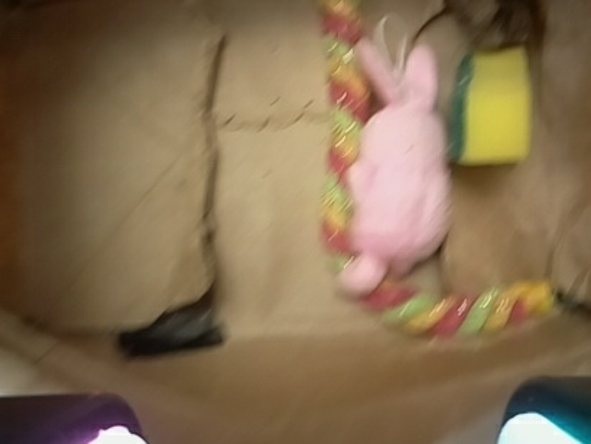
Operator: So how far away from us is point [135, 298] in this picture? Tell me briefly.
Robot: Close to 22.1 cm.
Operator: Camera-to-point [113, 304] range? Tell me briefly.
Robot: Maybe 22.1 cm.
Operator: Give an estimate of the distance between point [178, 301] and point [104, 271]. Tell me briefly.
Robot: About 3.7 cm.
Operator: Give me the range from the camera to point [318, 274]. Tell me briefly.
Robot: Roughly 22.5 cm.
